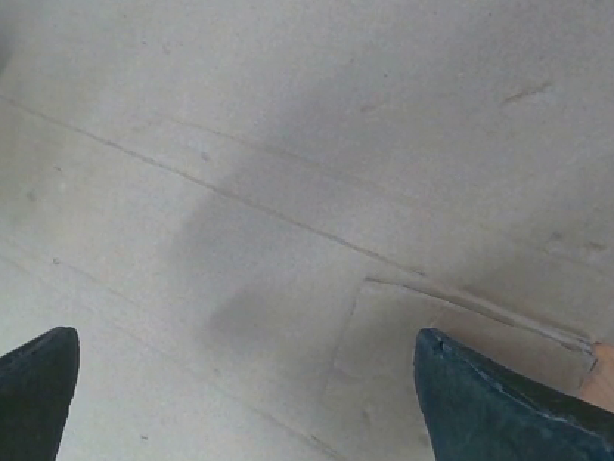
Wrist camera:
1. what is distance of the spot at pixel x=406, y=130 to the camera
Roughly is fine.
About 156 mm
2. Can you tell how far the spot at pixel x=186, y=107 is from the camera? Roughly is fine.
About 183 mm
3. Report the depth value at the spot at pixel x=164, y=376. Roughly is fine.
About 193 mm
4. depth from camera for the spot at pixel x=468, y=429
Roughly is fine.
About 116 mm
5. What is the distance between the spot at pixel x=140, y=25 and the spot at pixel x=473, y=296, measured point to point? Roughly is fine.
About 134 mm
6. Let me know the depth of the spot at pixel x=93, y=28. Roughly is fine.
About 197 mm
7. In this picture, how far from the camera is the spot at pixel x=473, y=296? Roughly is fine.
About 151 mm
